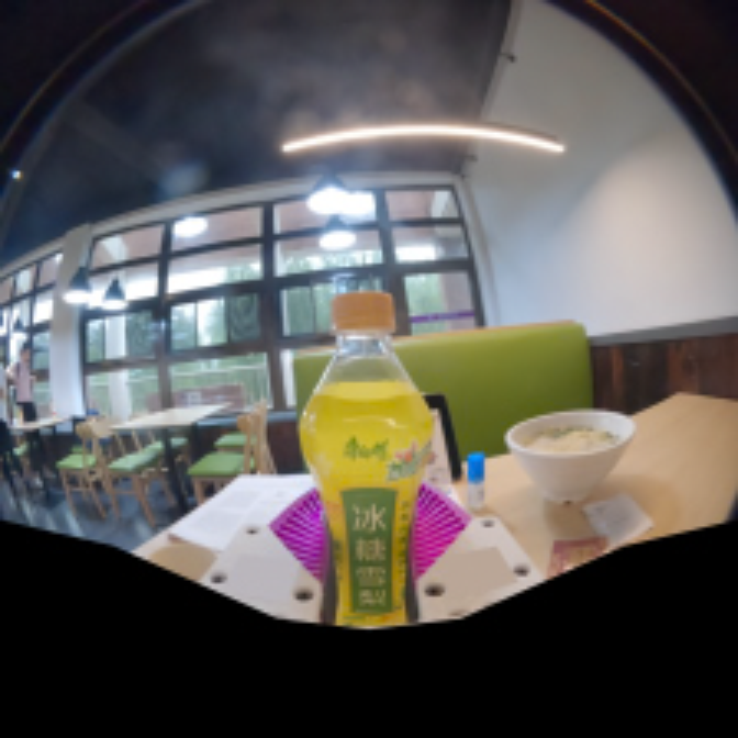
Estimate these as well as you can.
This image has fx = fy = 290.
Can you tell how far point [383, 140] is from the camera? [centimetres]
216.7 centimetres.
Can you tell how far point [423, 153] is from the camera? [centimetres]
236.3 centimetres.
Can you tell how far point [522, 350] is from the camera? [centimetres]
107.3 centimetres.
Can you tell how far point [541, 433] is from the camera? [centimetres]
38.6 centimetres.
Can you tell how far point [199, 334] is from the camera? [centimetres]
272.4 centimetres.
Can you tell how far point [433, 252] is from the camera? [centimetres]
289.6 centimetres.
